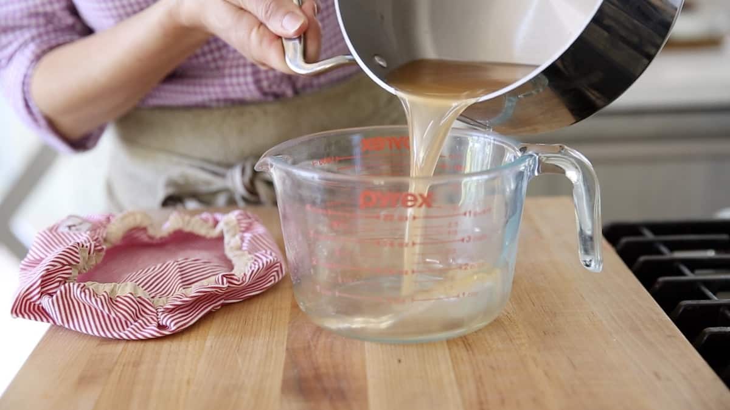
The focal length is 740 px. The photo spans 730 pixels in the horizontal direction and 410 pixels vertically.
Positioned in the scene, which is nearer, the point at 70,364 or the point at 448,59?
the point at 70,364

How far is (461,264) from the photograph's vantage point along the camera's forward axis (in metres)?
0.63

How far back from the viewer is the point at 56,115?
3.34 feet

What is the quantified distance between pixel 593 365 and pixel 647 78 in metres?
1.20

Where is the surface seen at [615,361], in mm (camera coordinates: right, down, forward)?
(203, 126, 602)

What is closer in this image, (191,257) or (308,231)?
(308,231)

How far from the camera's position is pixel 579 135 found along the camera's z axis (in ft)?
5.28

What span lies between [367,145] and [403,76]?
0.26 ft

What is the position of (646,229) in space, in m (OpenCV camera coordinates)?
(0.32, 0.03, 0.85)

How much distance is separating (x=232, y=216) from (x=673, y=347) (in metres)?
0.47

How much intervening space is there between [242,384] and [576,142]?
1212mm

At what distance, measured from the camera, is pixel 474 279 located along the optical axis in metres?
0.64

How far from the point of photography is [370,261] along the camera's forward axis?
25.1 inches

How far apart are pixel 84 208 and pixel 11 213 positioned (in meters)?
0.33

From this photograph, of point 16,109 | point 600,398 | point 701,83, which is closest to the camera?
point 600,398

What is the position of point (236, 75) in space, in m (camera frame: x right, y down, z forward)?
(-0.18, -0.18, 1.02)

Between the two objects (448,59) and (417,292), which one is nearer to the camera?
(417,292)

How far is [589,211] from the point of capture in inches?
25.0

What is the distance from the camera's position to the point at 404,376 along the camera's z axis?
579mm

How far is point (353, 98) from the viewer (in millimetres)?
1080

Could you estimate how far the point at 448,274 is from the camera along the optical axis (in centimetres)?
63

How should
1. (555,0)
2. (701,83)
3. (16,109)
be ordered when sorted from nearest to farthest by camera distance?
1. (555,0)
2. (16,109)
3. (701,83)
